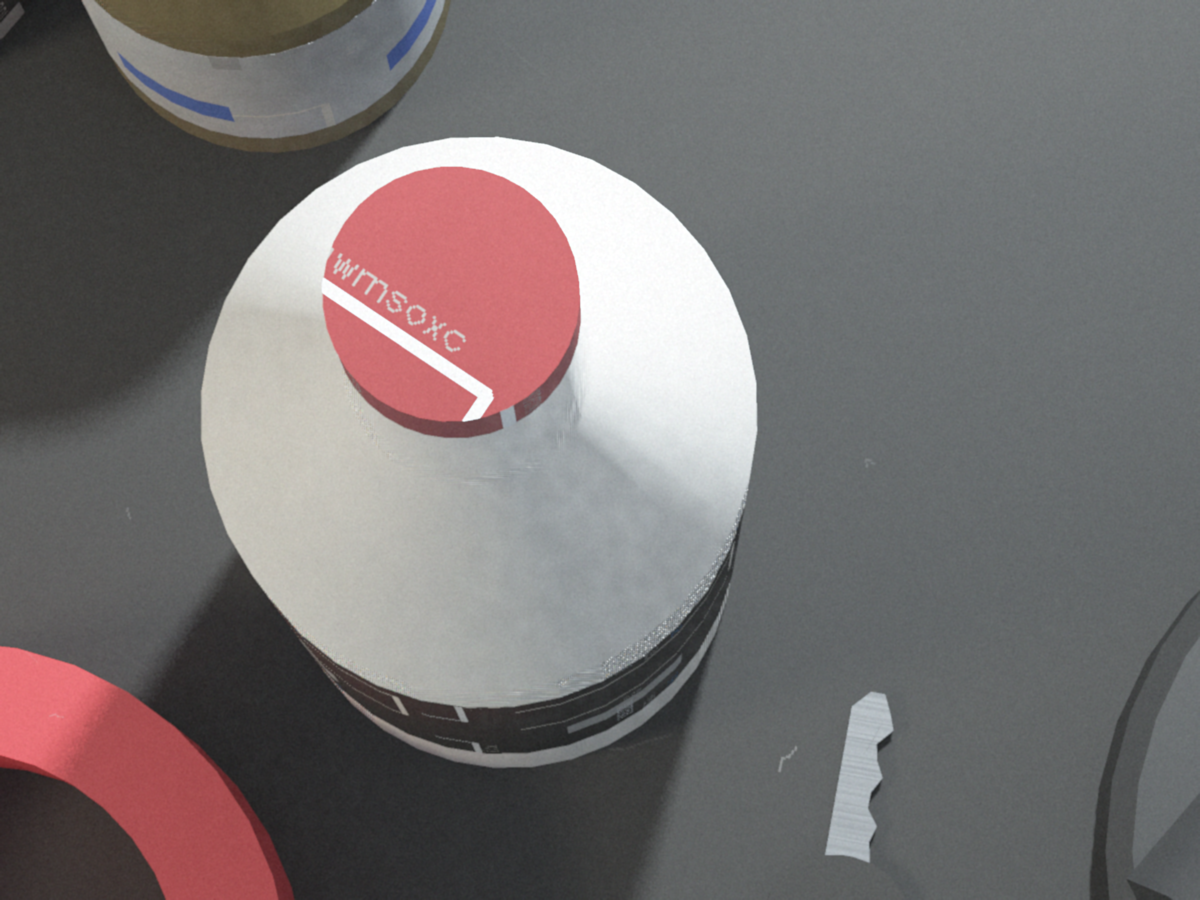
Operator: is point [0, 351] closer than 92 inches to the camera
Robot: Yes.
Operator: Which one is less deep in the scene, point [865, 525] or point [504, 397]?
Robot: Point [504, 397].
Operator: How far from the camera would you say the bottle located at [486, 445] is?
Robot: Approximately 26.7 inches.
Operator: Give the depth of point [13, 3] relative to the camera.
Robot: Approximately 37.1 inches.
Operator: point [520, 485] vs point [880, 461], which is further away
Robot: Point [880, 461].
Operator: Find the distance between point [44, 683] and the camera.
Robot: Approximately 35.4 inches.
